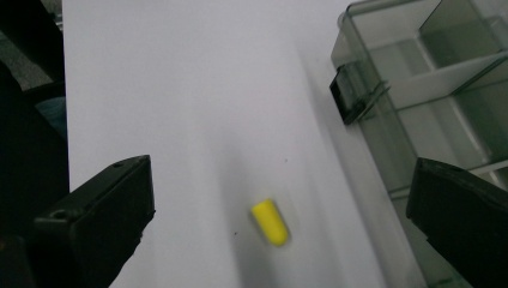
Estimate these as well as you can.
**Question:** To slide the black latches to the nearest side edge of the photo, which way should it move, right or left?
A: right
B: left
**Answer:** A

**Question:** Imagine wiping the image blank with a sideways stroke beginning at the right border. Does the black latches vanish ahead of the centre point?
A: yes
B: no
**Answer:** A

